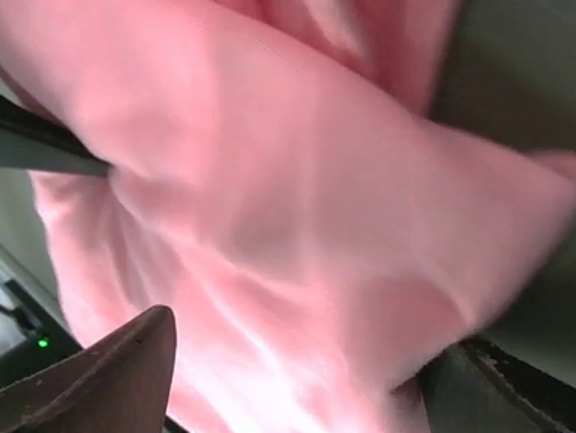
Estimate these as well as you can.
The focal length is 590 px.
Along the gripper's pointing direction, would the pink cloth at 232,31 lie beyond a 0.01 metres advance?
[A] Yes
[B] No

A

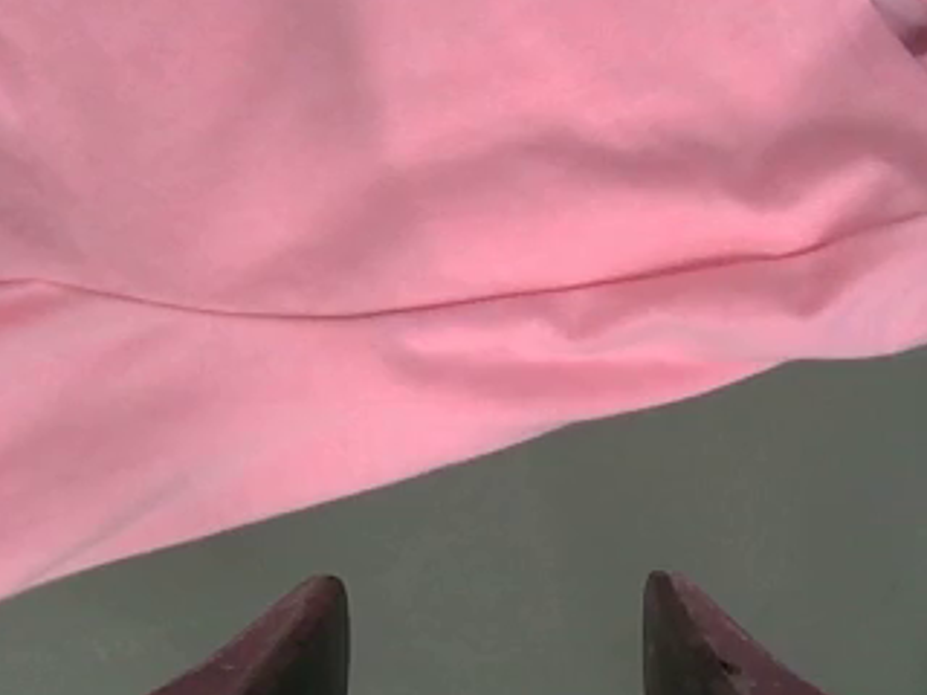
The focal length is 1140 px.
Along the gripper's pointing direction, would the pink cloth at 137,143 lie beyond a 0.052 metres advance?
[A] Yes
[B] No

A

